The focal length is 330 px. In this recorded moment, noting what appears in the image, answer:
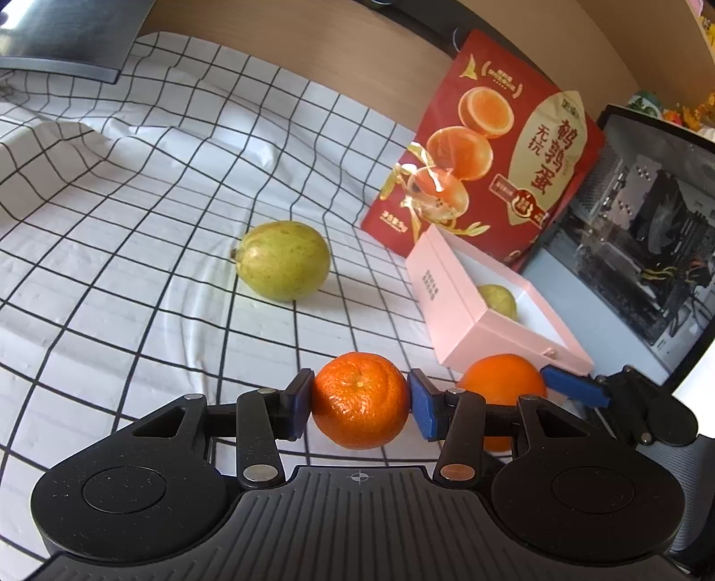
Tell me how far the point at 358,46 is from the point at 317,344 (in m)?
0.413

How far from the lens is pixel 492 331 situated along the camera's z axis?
0.269 meters

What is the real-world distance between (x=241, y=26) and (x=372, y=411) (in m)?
0.492

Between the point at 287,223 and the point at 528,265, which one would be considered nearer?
the point at 287,223

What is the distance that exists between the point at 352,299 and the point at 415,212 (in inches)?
7.74

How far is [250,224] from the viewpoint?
0.326 metres

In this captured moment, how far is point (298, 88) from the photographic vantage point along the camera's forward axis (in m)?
0.399

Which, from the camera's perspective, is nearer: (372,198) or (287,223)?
(287,223)

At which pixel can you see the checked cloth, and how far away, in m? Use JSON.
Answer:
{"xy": [134, 267], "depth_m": 0.193}

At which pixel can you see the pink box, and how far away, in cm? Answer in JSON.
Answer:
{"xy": [464, 330], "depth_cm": 27.2}

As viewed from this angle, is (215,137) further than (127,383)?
Yes

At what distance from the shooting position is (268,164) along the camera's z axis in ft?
1.229

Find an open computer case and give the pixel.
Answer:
[647,250]

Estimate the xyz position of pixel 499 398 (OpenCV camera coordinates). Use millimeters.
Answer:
(89, 65, 190)

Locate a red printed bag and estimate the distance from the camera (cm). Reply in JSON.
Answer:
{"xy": [488, 152], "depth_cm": 39.4}

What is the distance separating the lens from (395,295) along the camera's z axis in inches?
14.13

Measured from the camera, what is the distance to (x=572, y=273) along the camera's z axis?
0.441 m

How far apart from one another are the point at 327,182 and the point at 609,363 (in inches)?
17.76

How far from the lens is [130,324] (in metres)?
0.158

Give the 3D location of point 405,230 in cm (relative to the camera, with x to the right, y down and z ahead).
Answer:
(6.5, -9.0, 45.6)

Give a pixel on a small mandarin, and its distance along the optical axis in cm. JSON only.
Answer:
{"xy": [358, 414], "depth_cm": 12.2}

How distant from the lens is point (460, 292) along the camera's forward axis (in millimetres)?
301

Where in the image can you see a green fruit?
(498, 301)
